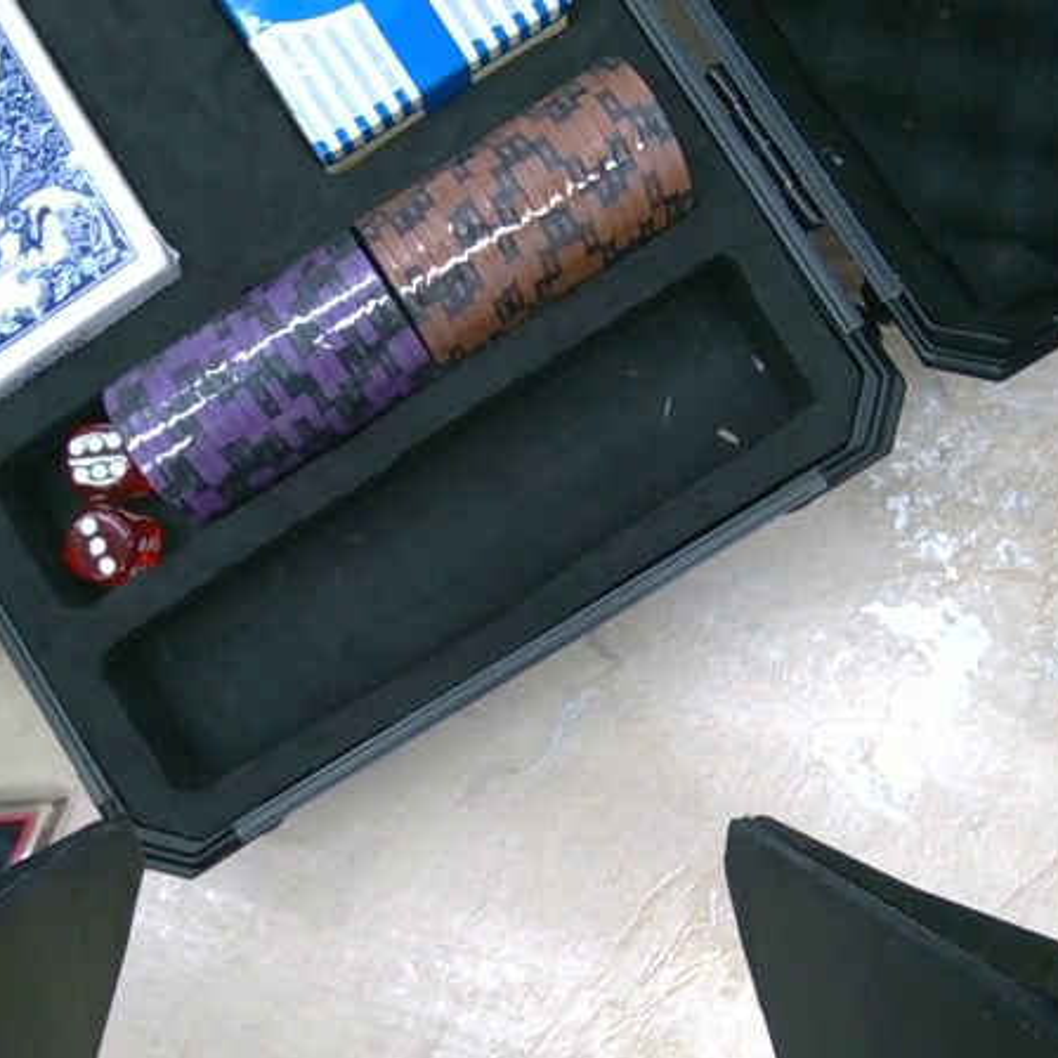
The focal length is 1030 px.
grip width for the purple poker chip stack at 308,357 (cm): 4
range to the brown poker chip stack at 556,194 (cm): 22
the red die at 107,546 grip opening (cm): 2
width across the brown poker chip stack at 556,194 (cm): 4
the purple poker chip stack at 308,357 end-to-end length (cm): 7
